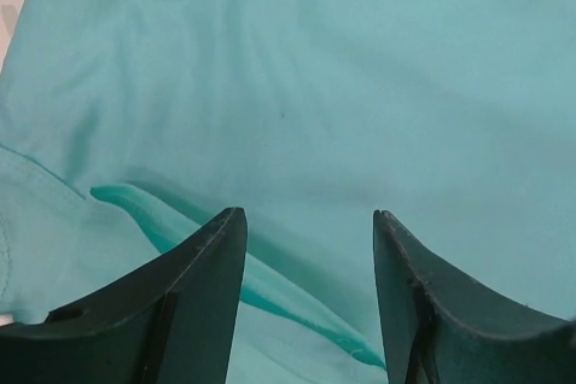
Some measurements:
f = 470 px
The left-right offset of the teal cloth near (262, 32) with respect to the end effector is 1.0 inches left.
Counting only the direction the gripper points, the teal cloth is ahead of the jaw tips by 4.6 inches.
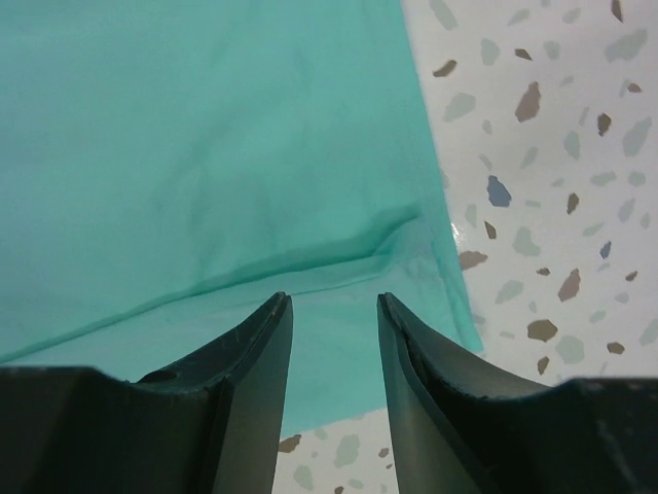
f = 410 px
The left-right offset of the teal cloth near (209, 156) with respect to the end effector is 2.8 inches left.
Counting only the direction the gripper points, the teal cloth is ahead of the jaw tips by 4.0 inches.
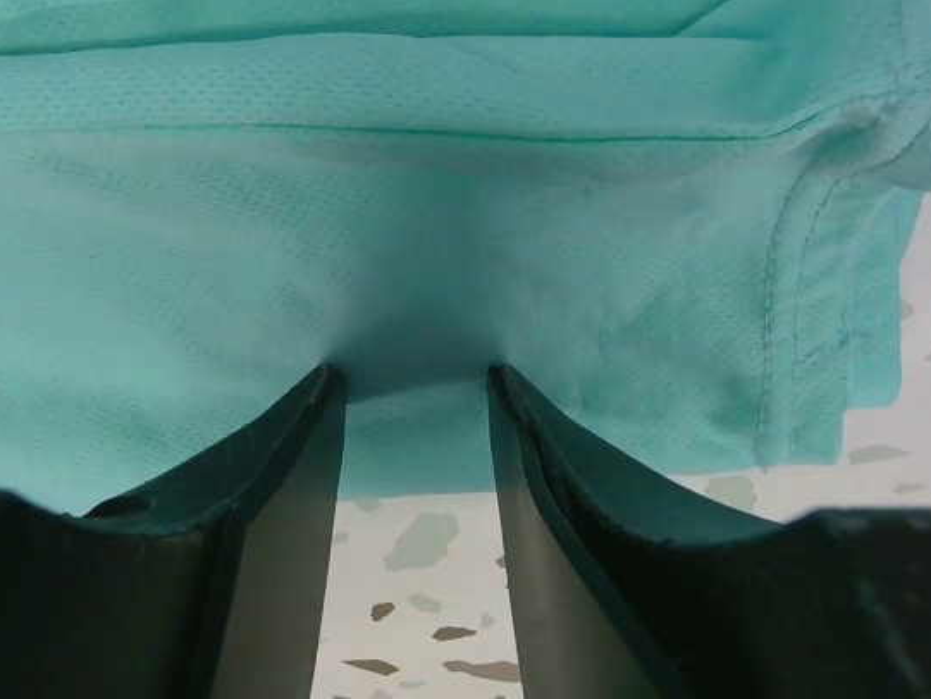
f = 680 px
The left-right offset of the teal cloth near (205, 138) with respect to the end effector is 1.4 inches left.
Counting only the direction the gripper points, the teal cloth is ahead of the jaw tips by 0.5 inches.
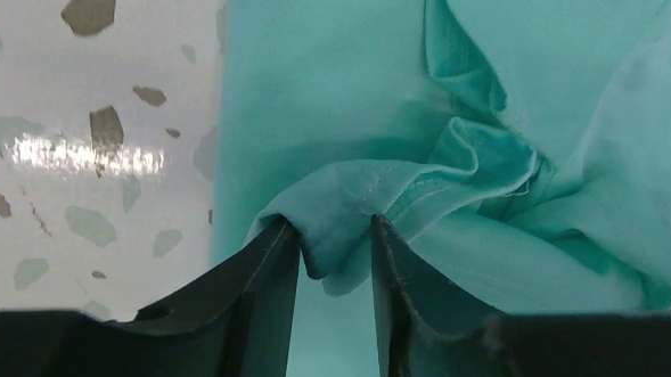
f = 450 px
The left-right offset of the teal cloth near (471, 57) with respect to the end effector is 2.1 inches right.
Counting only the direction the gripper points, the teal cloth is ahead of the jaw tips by 2.4 inches.
